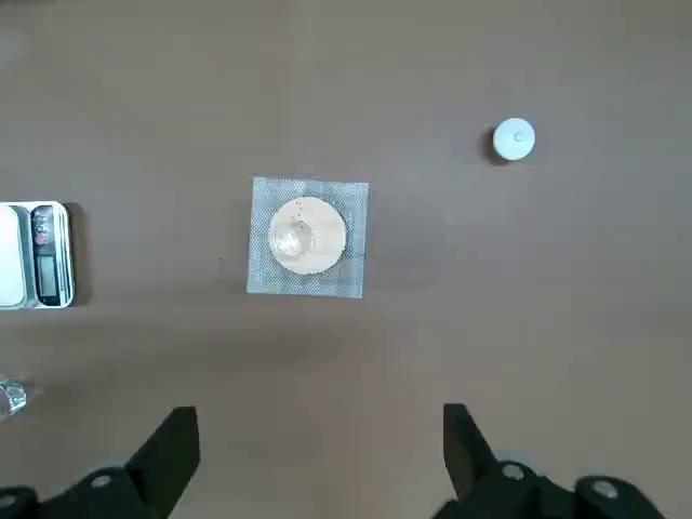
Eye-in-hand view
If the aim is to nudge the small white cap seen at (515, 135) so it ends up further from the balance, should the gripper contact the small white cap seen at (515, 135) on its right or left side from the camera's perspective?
left

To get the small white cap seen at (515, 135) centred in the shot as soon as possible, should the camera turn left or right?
right

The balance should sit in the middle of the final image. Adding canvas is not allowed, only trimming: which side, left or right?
right

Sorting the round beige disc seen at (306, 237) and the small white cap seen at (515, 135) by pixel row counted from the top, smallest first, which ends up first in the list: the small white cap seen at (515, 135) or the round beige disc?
the small white cap

